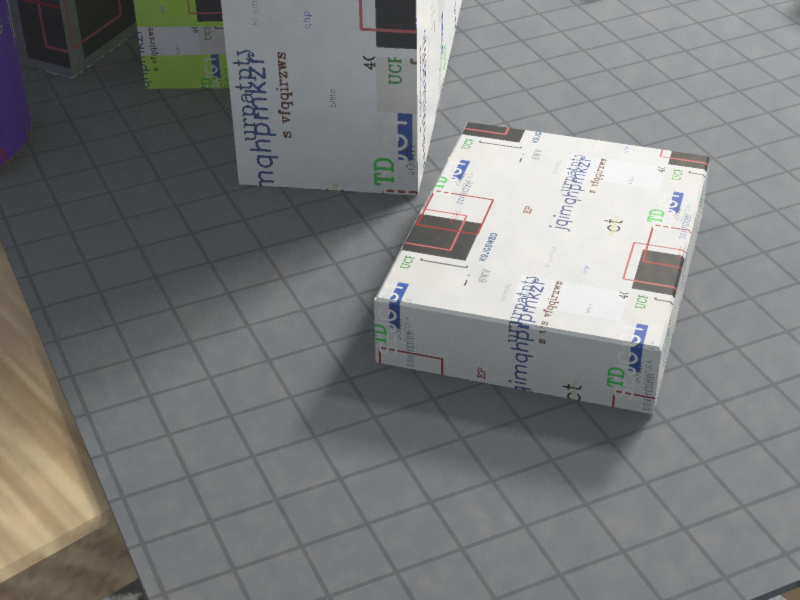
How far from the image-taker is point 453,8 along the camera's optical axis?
1.698 feet

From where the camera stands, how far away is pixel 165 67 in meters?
0.494

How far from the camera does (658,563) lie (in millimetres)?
323

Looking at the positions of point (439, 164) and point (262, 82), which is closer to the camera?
point (262, 82)

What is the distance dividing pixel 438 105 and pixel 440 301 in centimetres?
14.1

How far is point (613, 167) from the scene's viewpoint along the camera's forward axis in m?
0.414

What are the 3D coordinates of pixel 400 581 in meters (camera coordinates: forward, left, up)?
(0.320, 0.000, -0.063)

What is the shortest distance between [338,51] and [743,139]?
142 mm

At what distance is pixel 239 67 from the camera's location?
0.424 m

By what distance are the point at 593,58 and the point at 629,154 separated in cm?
10.4

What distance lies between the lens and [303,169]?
17.43 inches

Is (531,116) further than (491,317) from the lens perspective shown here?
Yes

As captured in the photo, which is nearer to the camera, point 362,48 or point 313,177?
point 362,48

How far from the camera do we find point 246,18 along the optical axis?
1.356 feet

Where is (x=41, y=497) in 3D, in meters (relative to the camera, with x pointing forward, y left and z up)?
(0.346, 0.087, -0.048)

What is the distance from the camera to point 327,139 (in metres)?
0.435

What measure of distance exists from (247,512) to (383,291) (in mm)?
69
